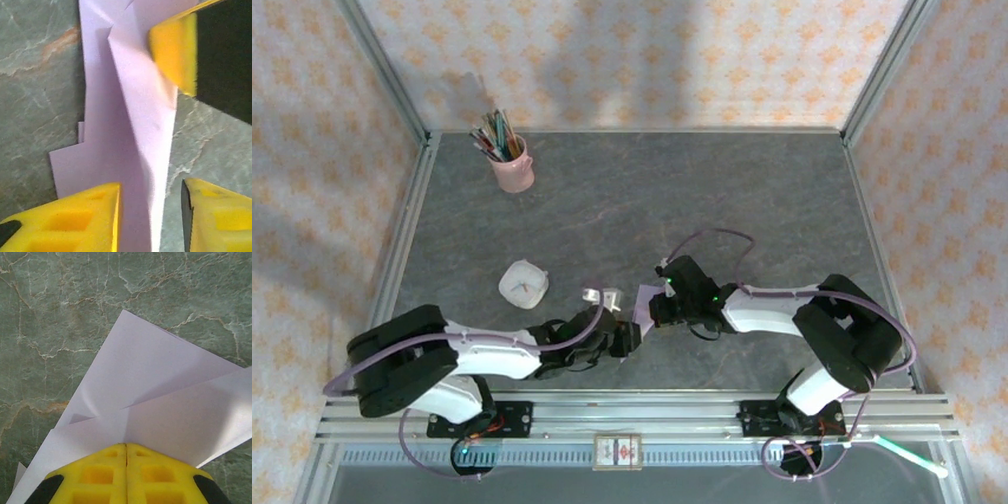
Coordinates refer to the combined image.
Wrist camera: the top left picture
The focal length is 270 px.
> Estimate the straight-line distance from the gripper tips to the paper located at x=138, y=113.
4.2cm.
